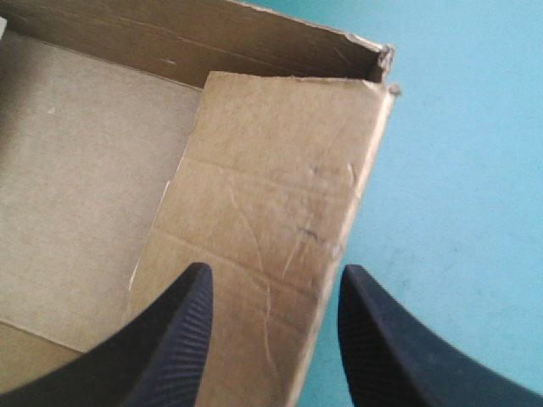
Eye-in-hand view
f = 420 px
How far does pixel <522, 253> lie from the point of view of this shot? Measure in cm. Approx. 24.9 centimetres.
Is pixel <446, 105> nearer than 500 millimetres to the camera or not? Yes.
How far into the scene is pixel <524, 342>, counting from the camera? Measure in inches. Approx. 9.5 inches.
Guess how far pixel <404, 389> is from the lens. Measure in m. Approx. 0.068 metres.
